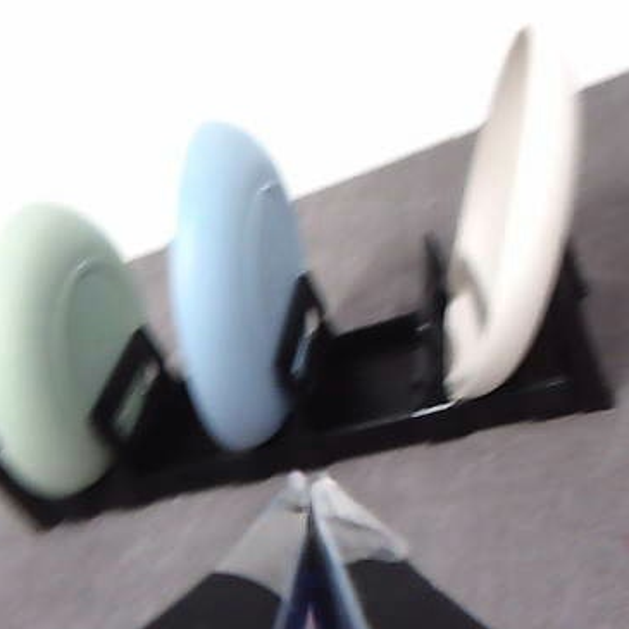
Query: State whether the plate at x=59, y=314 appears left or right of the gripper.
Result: left
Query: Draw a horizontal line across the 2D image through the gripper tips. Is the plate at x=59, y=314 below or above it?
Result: above
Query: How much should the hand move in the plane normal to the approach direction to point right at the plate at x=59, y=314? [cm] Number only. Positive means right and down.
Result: [-14.8, 7.4]
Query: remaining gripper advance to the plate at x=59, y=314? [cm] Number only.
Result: 32.1
